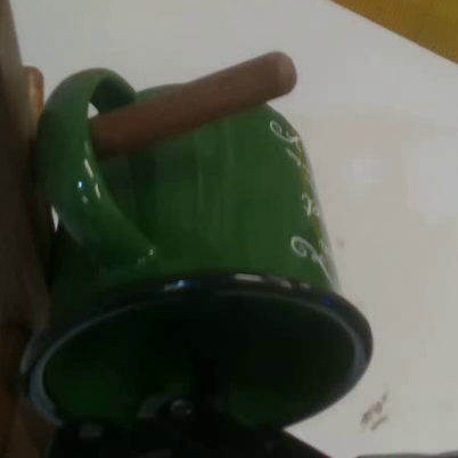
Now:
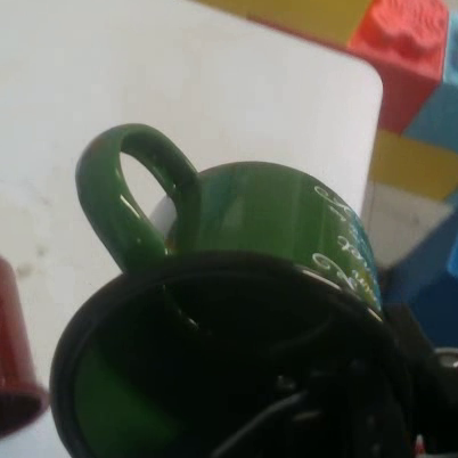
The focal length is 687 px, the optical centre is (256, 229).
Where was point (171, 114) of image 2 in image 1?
[446, 197]
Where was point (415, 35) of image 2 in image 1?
out of view
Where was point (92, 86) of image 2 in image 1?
[364, 151]
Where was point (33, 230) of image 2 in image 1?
hidden
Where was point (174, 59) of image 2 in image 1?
[457, 139]
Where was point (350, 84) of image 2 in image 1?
out of view
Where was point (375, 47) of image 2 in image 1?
out of view
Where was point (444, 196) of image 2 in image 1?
out of view
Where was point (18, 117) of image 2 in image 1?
hidden
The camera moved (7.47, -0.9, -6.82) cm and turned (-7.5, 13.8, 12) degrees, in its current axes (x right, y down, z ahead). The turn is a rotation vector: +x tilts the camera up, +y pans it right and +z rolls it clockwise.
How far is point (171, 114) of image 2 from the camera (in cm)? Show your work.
Match in image 1: (446, 197)
Lens distortion: small
Without the rotation = (446, 197) rotated by (7.5, -13.8, -12) degrees = (259, 87)
Parallax in x = 259 − 171 = 88 px
Pixels from centre = 259 − 256 = 3 px
Depth = (focal length × move right − pixels from centre × move ahead) ÷ parallax = (687 × 7.47 − 3 × (-6.82)) ÷ 88 = (5131.89 − (-20.46)) ÷ 88 = 5152.35 ÷ 88 = 58.5 cm
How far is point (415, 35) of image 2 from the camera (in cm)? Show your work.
Match in image 1: out of view, so can't triangulate
Depth ≈ 110.0 cm
